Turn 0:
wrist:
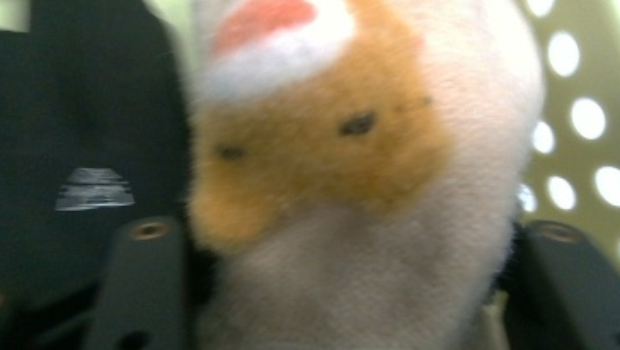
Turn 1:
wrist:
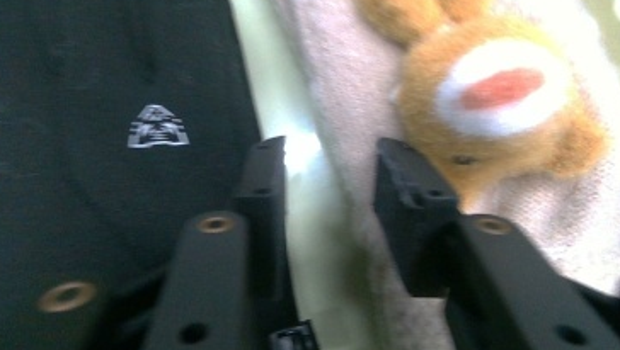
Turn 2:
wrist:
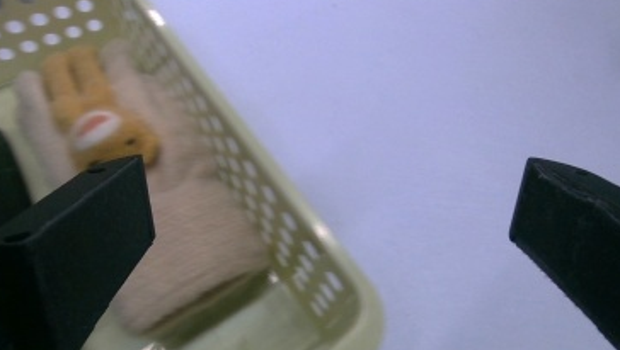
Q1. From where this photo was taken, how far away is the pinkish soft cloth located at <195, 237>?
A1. 16.9 cm

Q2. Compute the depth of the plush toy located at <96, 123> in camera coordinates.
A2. 17.1 cm

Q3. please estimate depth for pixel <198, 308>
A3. 16.9 cm

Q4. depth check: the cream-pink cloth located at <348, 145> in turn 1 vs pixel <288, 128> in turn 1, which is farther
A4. pixel <288, 128> in turn 1

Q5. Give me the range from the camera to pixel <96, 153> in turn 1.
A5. 10.2 cm

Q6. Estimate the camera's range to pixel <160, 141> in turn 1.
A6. 10.5 cm

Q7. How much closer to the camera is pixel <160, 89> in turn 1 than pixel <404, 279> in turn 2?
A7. 10.6 cm

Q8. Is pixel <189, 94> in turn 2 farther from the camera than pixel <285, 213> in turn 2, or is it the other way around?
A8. pixel <189, 94> in turn 2

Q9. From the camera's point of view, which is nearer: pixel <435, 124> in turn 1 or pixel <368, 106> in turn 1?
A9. pixel <435, 124> in turn 1

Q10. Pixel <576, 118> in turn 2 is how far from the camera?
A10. 29.2 cm

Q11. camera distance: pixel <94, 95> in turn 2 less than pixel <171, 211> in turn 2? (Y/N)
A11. N

